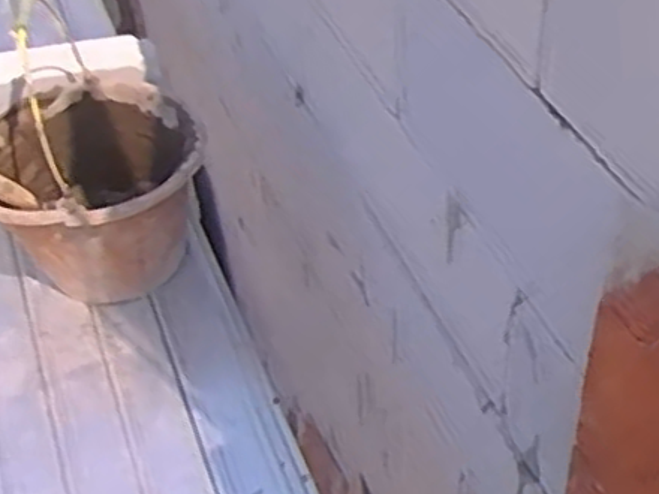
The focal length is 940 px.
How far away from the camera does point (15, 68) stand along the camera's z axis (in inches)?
50.82

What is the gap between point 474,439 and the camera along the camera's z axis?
1.174 m

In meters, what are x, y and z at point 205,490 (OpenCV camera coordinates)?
(-0.138, 0.272, 1.047)

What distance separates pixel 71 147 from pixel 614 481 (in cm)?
85.4

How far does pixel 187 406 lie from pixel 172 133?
0.384m

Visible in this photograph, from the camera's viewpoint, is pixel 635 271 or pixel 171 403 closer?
pixel 635 271

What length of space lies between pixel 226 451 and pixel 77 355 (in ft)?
0.812

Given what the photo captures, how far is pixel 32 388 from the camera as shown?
1153 mm

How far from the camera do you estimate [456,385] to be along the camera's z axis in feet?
3.751

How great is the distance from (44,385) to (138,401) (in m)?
0.123

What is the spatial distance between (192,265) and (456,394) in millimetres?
374

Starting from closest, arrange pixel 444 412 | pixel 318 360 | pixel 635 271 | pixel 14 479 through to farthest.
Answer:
pixel 635 271, pixel 14 479, pixel 444 412, pixel 318 360

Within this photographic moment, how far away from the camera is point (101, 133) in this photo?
4.141 feet

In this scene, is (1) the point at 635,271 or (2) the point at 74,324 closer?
(1) the point at 635,271

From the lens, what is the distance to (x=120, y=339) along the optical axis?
1.204 meters

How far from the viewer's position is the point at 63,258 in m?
1.177

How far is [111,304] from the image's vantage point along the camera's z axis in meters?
1.231

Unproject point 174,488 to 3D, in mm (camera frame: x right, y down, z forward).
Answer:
(-174, 272, 1053)

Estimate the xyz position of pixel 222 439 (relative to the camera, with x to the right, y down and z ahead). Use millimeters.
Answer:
(-123, 221, 1077)

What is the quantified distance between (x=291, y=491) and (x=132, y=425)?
0.690 feet

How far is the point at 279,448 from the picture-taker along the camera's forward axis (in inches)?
42.68

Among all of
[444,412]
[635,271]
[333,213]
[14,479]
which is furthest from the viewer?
[333,213]

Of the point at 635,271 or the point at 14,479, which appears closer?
the point at 635,271
